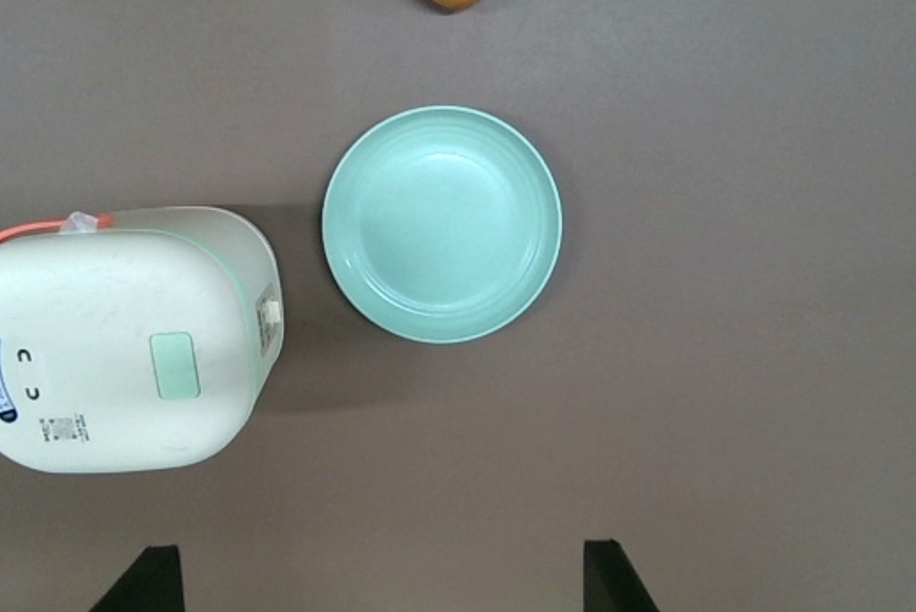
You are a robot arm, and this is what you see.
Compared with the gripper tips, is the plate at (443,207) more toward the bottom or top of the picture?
Top

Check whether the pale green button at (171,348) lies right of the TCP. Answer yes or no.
No

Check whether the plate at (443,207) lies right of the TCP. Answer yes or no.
Yes

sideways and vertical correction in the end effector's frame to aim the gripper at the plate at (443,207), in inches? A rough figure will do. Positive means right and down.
1, -3

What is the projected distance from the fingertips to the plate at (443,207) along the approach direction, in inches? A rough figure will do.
17

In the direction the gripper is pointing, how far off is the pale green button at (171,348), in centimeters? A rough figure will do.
27

